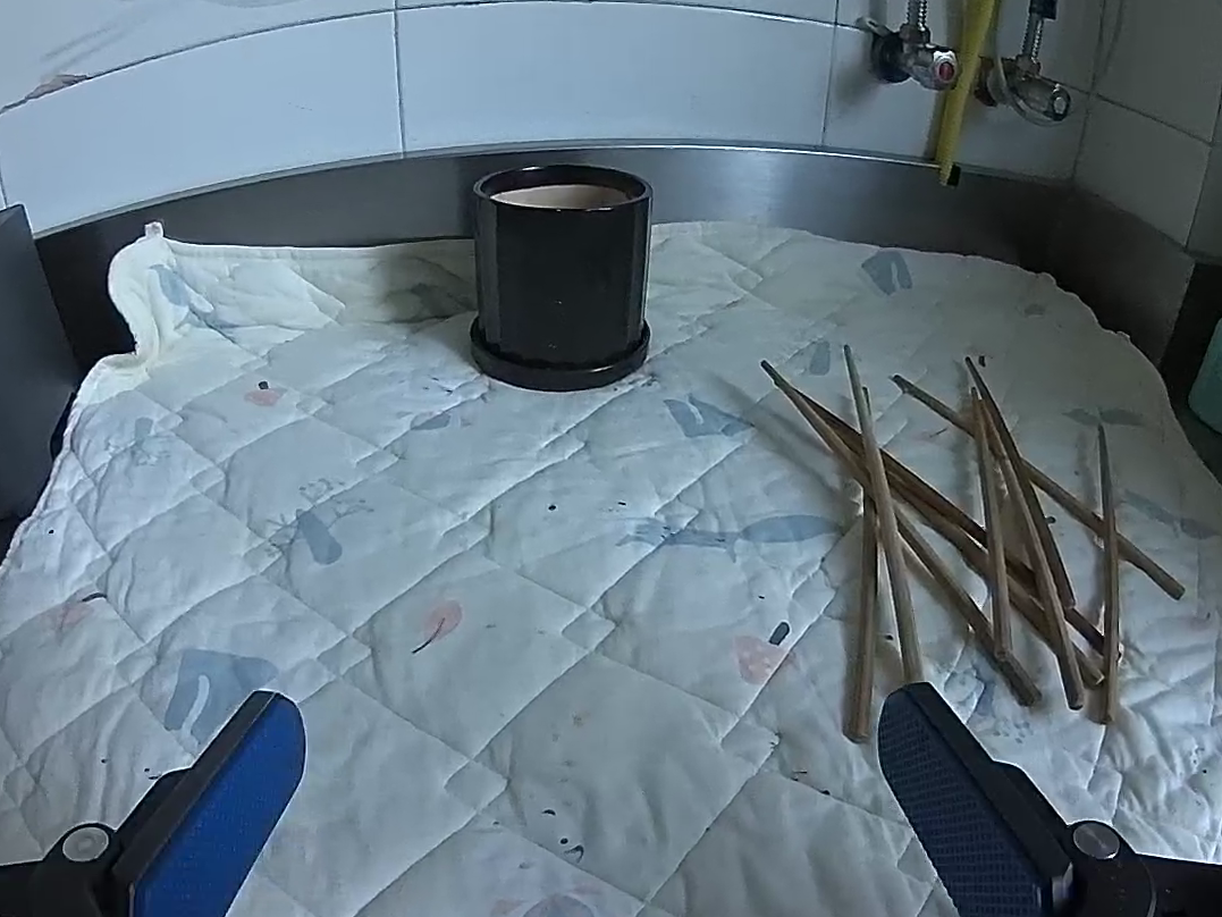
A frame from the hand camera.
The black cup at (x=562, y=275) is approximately 9.9 cm in width.
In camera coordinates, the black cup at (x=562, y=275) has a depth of 36.7 cm.
